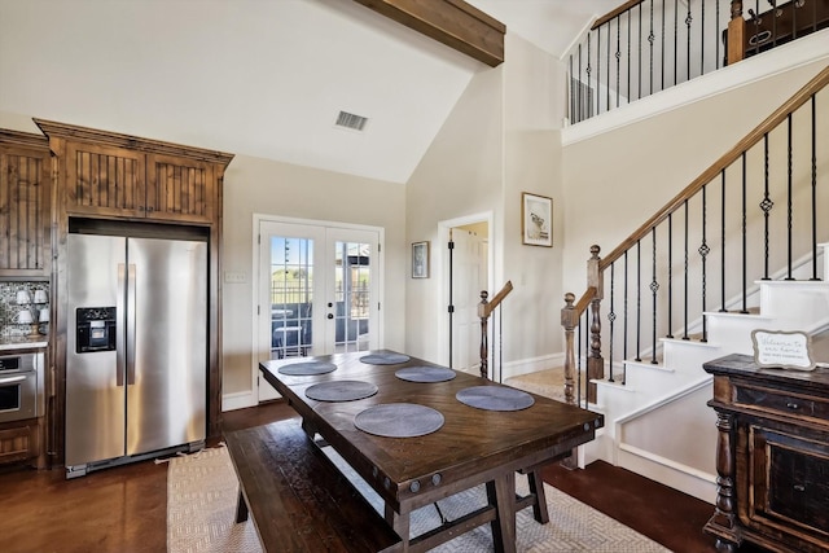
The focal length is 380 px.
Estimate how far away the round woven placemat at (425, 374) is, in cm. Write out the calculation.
Opposite edges: (394, 374), (456, 374)
Actual span ≈ 36.7 cm
Span in pixels = 456 - 394 = 62 px
Depth = focal length * actual span / span in pixels = 380 * 36.7 / 62 = 224.9 cm
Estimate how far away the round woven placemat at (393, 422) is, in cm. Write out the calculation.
Opposite edges: (353, 420), (444, 420)
Actual span ≈ 36.7 cm
Span in pixels = 444 - 353 = 91 px
Depth = focal length * actual span / span in pixels = 380 * 36.7 / 91 = 153.3 cm
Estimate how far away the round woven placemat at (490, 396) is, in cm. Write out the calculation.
Opposite edges: (456, 398), (534, 398)
Actual span ≈ 37.6 cm
Span in pixels = 534 - 456 = 78 px
Depth = focal length * actual span / span in pixels = 380 * 37.6 / 78 = 183.2 cm
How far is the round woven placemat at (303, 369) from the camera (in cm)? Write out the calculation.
Opposite edges: (278, 368), (337, 368)
Actual span ≈ 36.6 cm
Span in pixels = 337 - 278 = 59 px
Depth = focal length * actual span / span in pixels = 380 * 36.6 / 59 = 235.7 cm
